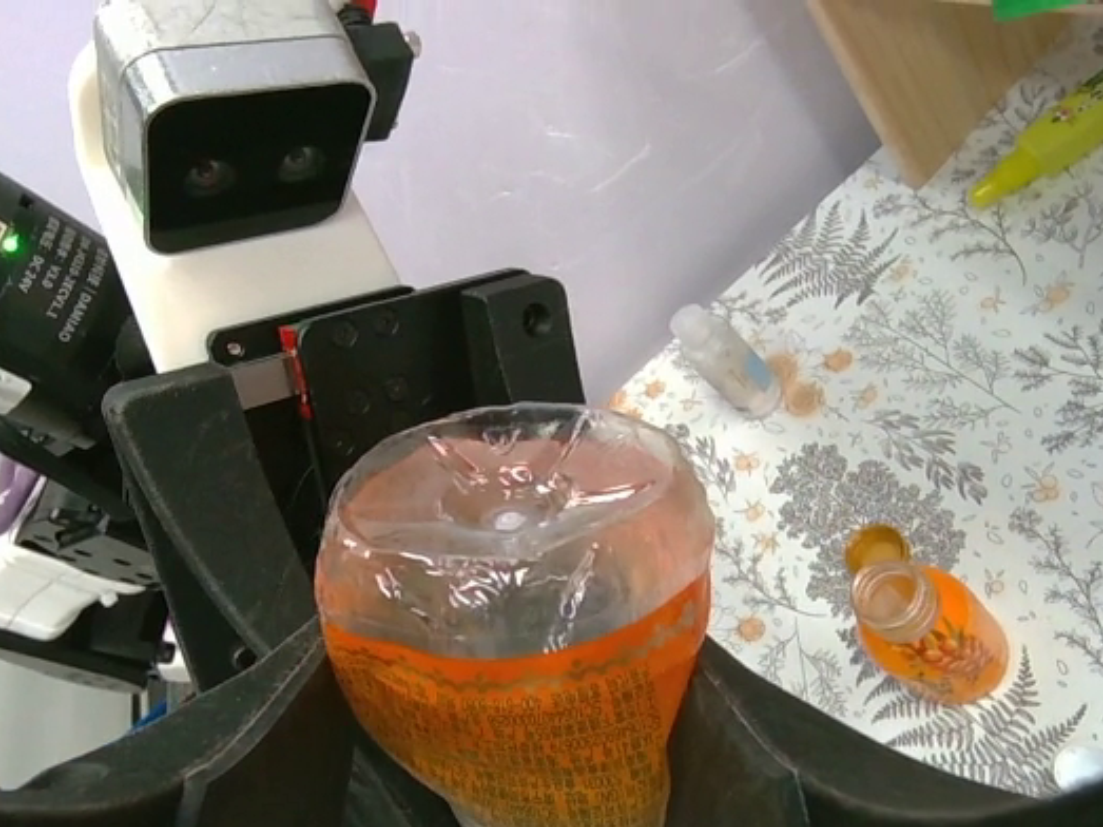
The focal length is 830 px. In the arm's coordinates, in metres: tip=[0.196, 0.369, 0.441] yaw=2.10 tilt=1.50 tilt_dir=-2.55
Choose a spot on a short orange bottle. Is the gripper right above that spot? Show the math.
Short orange bottle: at (926, 631)
Spot straight below the gripper: (505, 622)
Gap right in the picture ≈ -0.004 m
Gap up in the picture ≈ 0.123 m
Picture right, in the arm's axes = (cos(yaw), sin(yaw)) = (cos(2.10), sin(2.10)) = (-0.505, 0.863)
Picture up, in the arm's axes = (-sin(yaw), cos(yaw)) = (-0.863, -0.505)
Move = gap right × picture right + gap up × picture up = -0.004 × (-0.505, 0.863) + 0.123 × (-0.863, -0.505) = (-0.104, -0.066) m
Target = tip + move = (0.196, 0.369) + (-0.104, -0.066) = (0.092, 0.303) m
Distance to move = √((-0.104)² + (-0.066)²) = 0.123 m
Lined up (within 0.02 m)? 0.123 ≥ 0.02, so no
